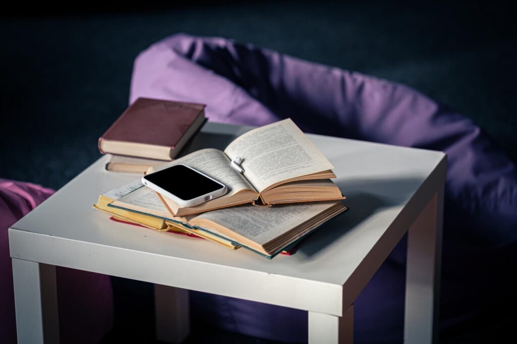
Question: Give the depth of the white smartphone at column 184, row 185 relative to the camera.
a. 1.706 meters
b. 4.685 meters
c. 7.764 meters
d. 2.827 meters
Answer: a.

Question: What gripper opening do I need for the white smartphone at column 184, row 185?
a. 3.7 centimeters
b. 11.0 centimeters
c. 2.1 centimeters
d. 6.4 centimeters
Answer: d.

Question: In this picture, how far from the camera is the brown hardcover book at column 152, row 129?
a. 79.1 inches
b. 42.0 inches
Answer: a.

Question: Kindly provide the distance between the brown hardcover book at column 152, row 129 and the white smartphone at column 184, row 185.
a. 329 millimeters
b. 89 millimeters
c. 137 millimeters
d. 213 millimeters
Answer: a.

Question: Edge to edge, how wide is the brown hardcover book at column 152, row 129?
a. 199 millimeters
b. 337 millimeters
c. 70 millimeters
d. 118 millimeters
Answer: d.

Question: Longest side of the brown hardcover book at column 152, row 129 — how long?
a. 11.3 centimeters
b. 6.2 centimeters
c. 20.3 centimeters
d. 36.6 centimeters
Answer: c.

